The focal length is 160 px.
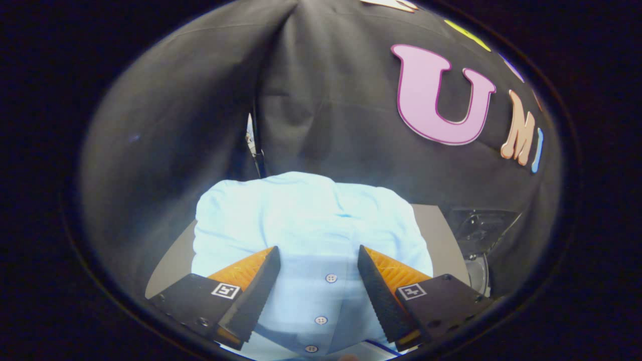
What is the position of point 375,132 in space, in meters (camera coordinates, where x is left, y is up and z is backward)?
(-0.139, 0.172, -0.414)

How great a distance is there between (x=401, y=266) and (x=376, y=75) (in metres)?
0.455

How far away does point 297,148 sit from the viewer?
1.533ft

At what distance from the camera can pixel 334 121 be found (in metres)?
0.409

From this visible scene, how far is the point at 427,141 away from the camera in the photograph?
392mm

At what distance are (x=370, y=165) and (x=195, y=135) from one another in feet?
1.509

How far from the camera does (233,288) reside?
0.214 feet

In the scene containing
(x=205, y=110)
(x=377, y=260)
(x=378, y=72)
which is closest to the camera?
(x=377, y=260)

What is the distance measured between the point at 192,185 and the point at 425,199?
2.248 feet

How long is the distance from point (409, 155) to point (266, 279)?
48.5cm

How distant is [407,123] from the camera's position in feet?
1.233

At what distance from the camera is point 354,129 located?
418 millimetres

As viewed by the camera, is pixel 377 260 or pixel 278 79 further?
pixel 278 79

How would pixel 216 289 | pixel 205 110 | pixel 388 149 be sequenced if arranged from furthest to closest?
pixel 388 149 → pixel 205 110 → pixel 216 289

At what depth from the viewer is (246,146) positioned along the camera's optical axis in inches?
15.67

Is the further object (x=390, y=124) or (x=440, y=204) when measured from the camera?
(x=440, y=204)

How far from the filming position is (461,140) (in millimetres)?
353

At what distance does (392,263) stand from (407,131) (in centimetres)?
41.3

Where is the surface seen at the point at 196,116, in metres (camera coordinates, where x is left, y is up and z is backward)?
(0.234, 0.149, -0.202)

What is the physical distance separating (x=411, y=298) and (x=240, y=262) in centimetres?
12.4

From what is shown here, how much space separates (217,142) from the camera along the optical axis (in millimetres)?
287

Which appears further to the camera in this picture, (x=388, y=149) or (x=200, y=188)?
(x=388, y=149)

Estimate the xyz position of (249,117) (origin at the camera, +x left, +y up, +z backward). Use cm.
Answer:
(21.0, 22.2, -38.5)
